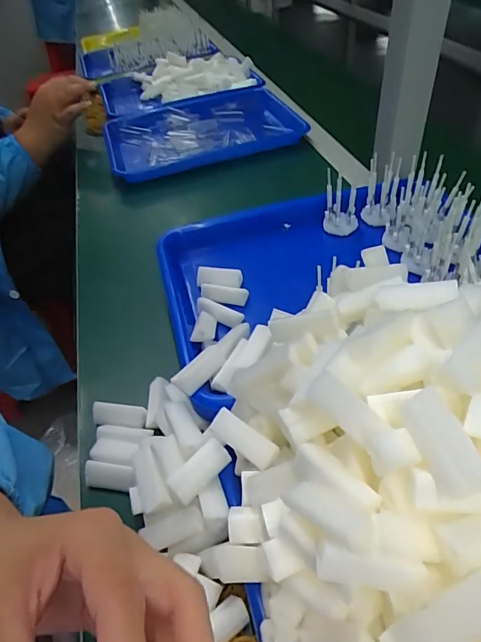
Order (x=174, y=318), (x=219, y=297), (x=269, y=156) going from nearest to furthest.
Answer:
(x=174, y=318) → (x=219, y=297) → (x=269, y=156)

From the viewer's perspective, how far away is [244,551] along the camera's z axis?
245 millimetres

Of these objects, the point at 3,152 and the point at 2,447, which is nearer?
the point at 2,447

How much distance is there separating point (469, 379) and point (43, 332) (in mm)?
1036

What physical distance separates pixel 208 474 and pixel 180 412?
5.5cm

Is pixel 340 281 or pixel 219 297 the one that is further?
pixel 219 297

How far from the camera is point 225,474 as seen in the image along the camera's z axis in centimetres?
30.2

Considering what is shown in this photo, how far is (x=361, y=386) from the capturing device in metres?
0.226

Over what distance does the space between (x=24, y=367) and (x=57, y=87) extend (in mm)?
651

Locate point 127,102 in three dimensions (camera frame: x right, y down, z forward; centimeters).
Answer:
(-27.3, -52.9, 104.0)

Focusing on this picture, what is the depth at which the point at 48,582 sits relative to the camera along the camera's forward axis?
179mm

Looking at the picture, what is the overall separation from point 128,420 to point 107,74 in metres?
1.078

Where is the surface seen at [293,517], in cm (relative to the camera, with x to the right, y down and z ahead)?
(2.7, 9.9, 21.7)

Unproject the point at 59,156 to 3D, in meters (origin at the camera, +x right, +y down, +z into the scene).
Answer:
(-0.357, -0.324, 0.848)

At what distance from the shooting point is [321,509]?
20.1 cm

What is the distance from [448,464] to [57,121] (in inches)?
33.75

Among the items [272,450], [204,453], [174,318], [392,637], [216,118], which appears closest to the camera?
[392,637]

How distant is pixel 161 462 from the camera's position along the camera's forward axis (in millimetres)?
303

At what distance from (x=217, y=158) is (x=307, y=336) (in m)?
0.544

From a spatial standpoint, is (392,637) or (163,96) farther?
(163,96)

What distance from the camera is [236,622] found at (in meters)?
0.254

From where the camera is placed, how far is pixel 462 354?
0.700ft

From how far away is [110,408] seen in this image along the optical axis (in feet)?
1.240
